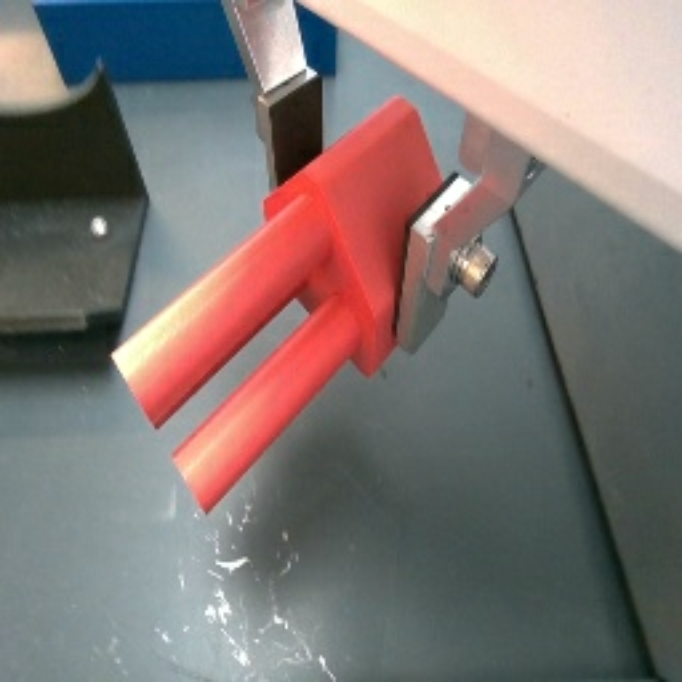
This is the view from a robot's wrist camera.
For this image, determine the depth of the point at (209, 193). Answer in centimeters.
29.2 cm
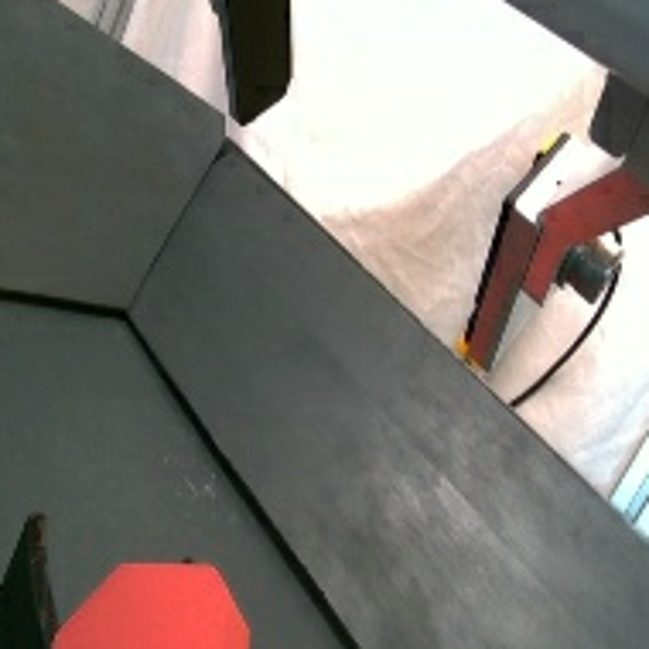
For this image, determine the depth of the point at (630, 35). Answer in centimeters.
6.6 cm
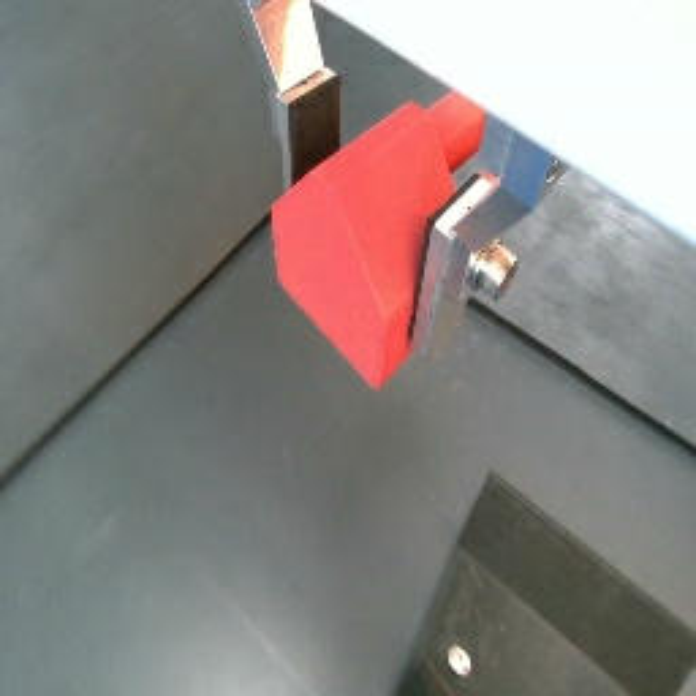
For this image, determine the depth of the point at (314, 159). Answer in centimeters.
15.0 cm
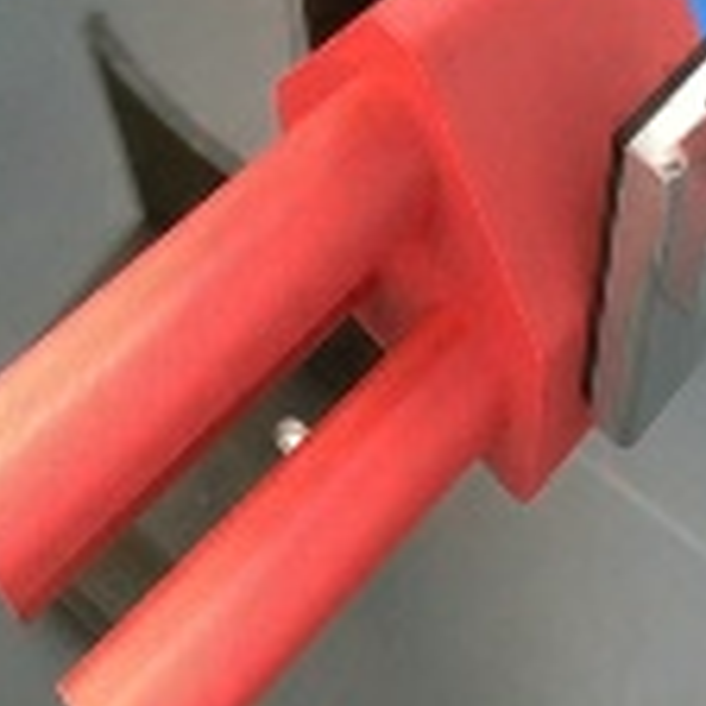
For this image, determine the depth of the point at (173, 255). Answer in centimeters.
11.7 cm
